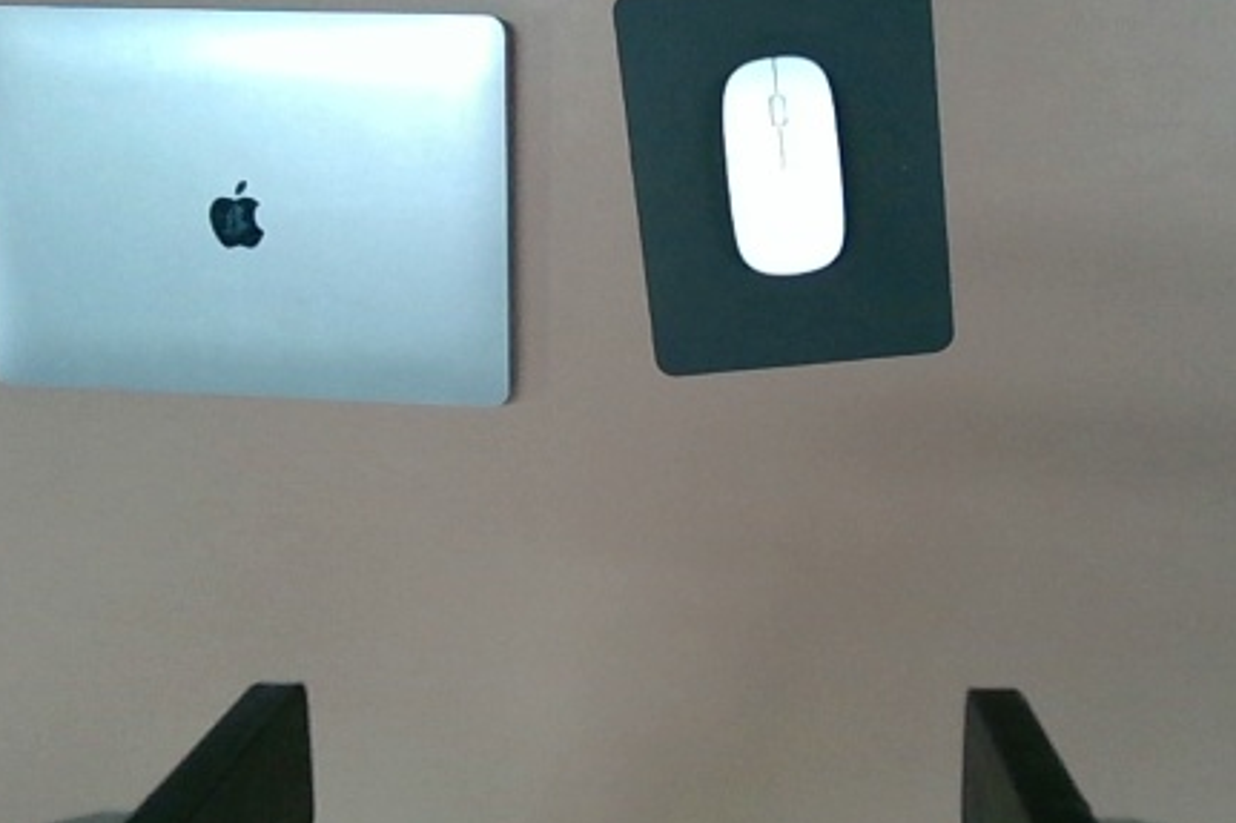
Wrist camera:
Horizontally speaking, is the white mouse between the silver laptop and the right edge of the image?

Yes.

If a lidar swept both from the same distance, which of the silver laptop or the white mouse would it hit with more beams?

The silver laptop.

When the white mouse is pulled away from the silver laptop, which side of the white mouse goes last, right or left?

Left.

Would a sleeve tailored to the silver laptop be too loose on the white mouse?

Yes.

